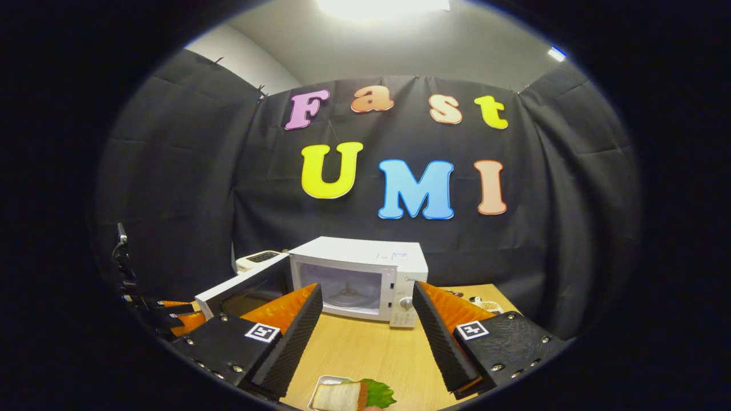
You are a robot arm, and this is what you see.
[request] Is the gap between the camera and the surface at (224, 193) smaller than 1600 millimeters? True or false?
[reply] true
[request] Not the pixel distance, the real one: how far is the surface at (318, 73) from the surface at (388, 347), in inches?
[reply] 121.5 inches
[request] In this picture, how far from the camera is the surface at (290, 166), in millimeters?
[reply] 891 millimeters
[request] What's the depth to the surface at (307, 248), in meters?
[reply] 0.556 meters
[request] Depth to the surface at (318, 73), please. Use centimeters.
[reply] 185.0 centimeters
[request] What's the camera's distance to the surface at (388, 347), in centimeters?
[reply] 34.2 centimeters
